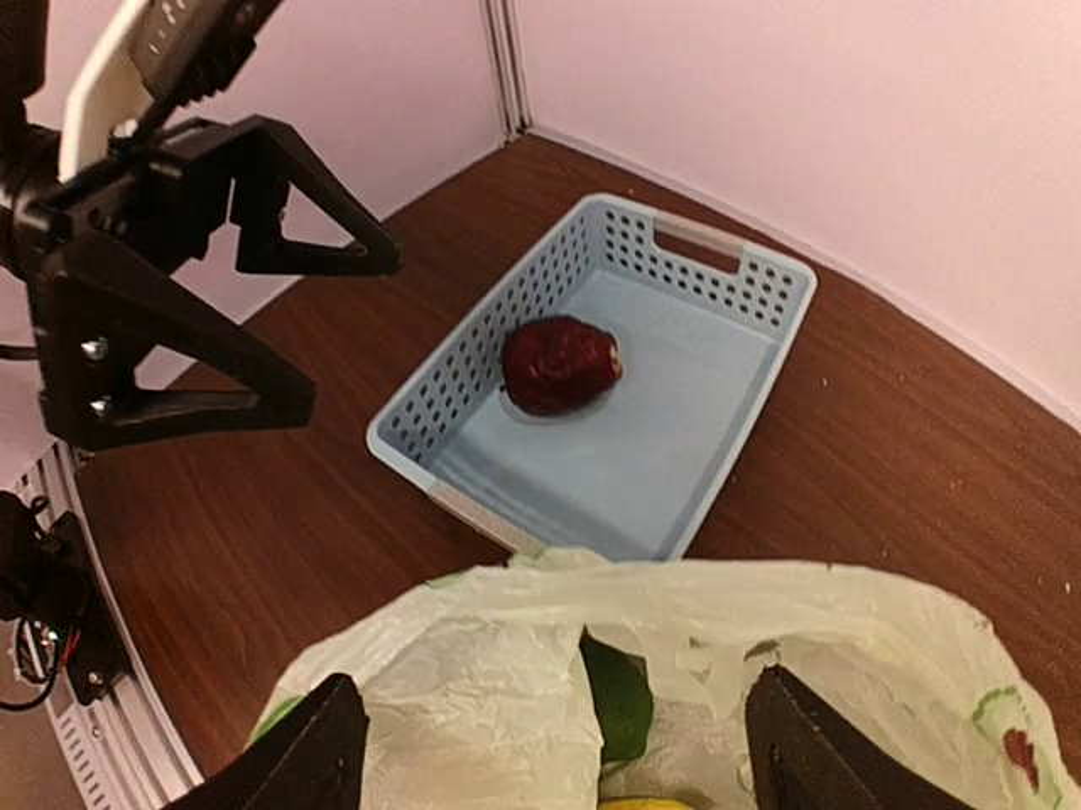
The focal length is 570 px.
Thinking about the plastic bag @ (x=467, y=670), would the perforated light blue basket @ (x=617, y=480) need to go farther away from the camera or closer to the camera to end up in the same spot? Closer.
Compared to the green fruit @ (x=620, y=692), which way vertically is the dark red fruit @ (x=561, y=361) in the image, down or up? Up.
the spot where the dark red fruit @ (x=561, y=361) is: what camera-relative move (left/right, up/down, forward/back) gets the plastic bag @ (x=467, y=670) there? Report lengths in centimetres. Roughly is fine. Right 4 centimetres, then up 14 centimetres, then forward 19 centimetres.
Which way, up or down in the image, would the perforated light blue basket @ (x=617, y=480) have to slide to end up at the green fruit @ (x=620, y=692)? Down.
